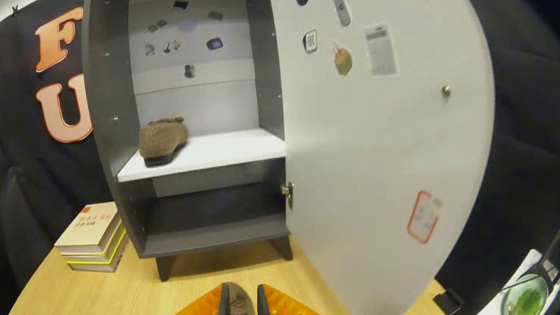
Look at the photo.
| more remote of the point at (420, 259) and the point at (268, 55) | the point at (268, 55) |
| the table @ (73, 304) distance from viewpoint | 32 cm |
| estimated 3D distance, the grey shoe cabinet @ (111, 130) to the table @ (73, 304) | 48 cm |
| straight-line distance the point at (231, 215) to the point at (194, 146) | 20 cm |
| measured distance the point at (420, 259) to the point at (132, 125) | 63 cm |
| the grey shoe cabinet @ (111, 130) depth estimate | 38 cm |
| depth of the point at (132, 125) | 52 cm |
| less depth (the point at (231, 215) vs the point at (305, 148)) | the point at (305, 148) |
